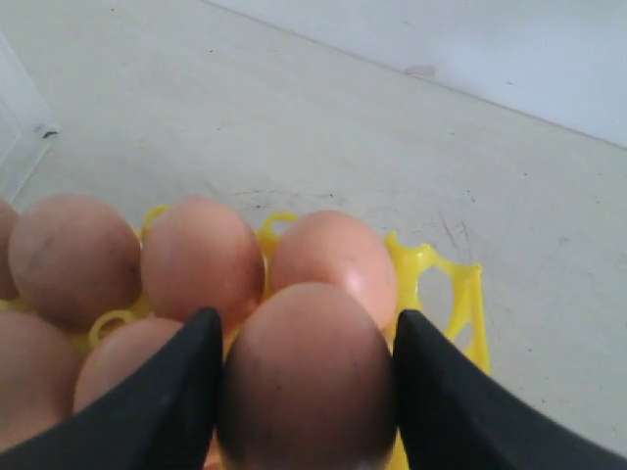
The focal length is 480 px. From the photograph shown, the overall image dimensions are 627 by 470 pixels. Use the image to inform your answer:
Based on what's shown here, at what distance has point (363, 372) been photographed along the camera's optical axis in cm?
10.0

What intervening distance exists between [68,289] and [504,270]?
180 mm

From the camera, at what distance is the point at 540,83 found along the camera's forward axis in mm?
275

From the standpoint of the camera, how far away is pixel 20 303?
17.7 centimetres

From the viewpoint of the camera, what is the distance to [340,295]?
11.3 cm

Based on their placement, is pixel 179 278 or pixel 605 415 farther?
pixel 605 415

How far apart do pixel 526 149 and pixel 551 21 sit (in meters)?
0.067

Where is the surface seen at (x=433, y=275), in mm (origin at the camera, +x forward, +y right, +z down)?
(223, 56, 28)

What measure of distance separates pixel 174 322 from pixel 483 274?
14.3 cm

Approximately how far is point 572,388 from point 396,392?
0.118 metres

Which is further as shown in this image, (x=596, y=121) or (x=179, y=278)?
(x=596, y=121)

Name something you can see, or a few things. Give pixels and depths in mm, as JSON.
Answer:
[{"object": "gripped egg", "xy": [305, 397], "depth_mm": 95}]

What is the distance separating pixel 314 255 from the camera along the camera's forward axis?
0.151m

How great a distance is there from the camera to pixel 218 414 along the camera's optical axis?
103 millimetres

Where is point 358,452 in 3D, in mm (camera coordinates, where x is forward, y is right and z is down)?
(95, 9, 46)

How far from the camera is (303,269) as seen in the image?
0.151m

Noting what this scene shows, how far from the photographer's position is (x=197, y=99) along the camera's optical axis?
325 mm
